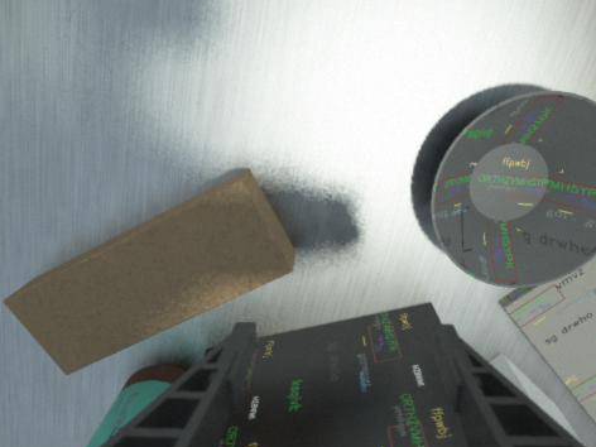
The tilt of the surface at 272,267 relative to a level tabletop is 0°.
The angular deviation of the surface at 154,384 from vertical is 1°.
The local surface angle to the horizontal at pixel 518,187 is 0°.
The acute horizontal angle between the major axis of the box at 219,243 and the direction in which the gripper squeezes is 26°.
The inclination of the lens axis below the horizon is 71°.
